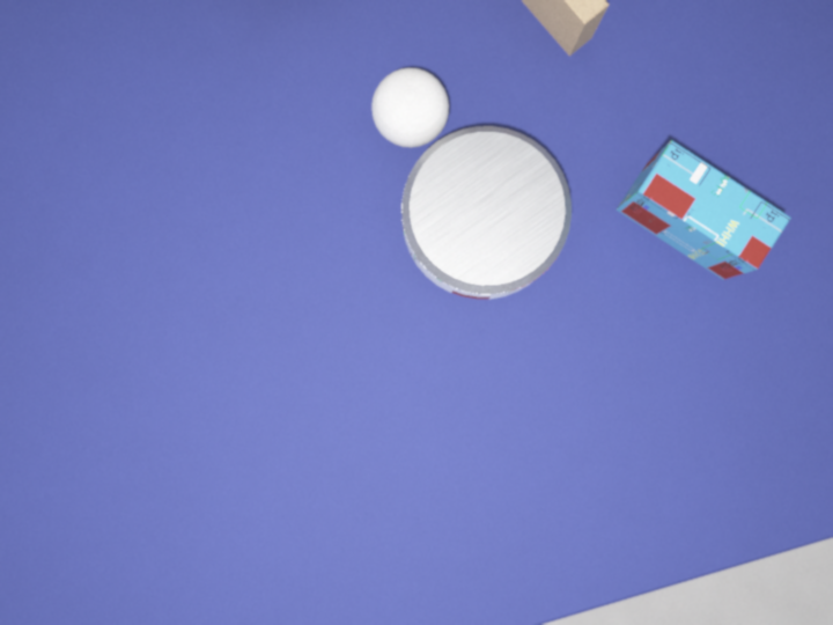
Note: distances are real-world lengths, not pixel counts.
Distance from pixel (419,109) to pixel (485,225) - 0.066 m
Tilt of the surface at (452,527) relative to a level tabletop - 0 deg
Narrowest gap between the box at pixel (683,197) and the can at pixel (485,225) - 0.030 m
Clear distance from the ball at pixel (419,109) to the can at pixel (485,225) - 0.005 m
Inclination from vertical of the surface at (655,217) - 0 deg
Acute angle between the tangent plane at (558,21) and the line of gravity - 0 deg
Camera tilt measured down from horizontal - 86 deg
